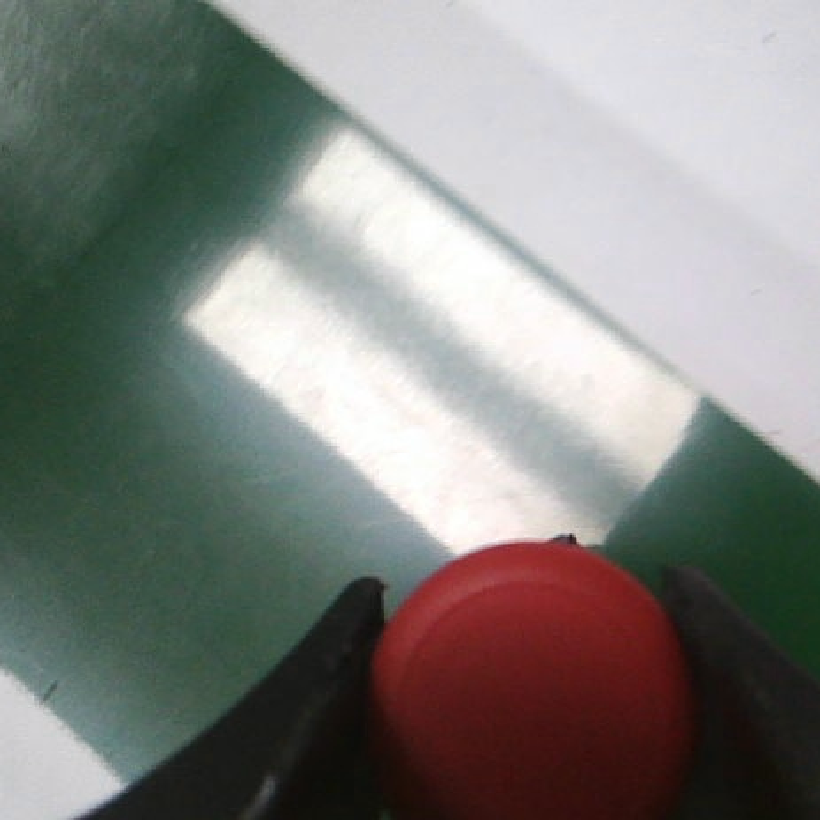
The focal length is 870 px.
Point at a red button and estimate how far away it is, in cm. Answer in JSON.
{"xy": [533, 712], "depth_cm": 8.9}
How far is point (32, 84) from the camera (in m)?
0.23
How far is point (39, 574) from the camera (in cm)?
20.0
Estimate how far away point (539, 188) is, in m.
0.29
